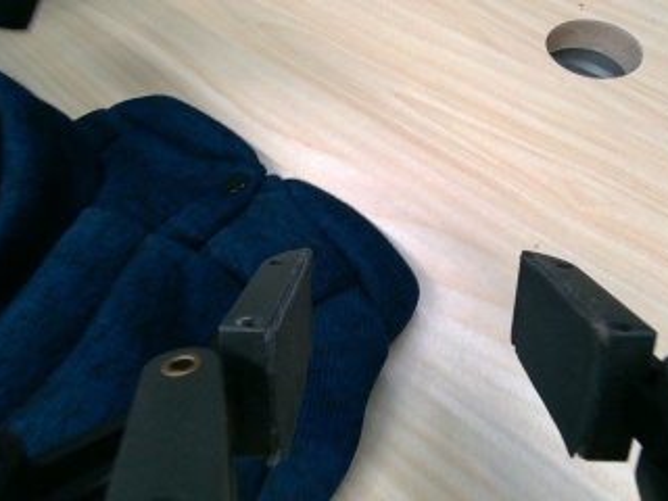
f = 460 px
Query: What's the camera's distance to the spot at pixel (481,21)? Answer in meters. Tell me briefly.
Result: Roughly 0.254 m from the viewpoint.
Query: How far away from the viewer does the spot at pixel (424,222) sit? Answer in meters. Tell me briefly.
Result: The spot at pixel (424,222) sits about 0.189 m away.
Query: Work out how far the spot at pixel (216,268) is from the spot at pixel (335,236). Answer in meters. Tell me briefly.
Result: roughly 0.043 m
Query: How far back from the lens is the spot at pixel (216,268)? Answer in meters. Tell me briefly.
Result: 0.160 m, roughly.
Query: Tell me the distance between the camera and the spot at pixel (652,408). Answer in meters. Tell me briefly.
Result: It's roughly 0.061 m from the lens.
